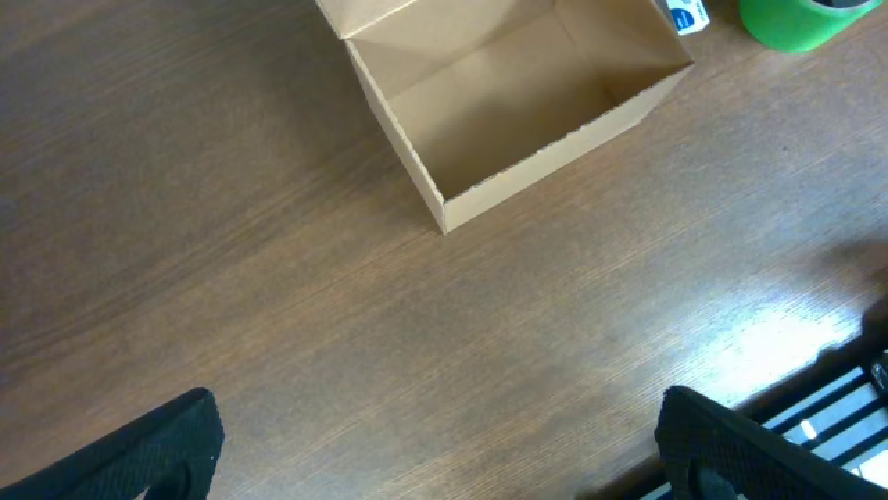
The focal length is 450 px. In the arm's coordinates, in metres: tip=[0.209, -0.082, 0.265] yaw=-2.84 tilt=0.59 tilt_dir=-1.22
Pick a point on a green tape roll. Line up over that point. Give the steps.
Green tape roll: at (794, 25)
Spot straight below the gripper: (454, 337)
Offset right in the image: about 0.277 m
Offset up in the image: about 0.255 m
Image right, in the arm's axes = (cos(yaw), sin(yaw)) = (cos(-2.84), sin(-2.84)) = (-0.955, -0.297)
Image up, in the arm's axes = (-sin(yaw), cos(yaw)) = (0.297, -0.955)
Move = offset right * image right + offset up * image up = 0.277 * (-0.955, -0.297) + 0.255 * (0.297, -0.955) = (-0.189, -0.326) m
Goal = tip + move = (0.209, -0.082) + (-0.189, -0.326) = (0.020, -0.408) m
Distance to move = sqrt((-0.189)^2 + (-0.326)^2) = 0.377 m
Already lined up (within 0.02 m)? 0.377 >= 0.02, so no
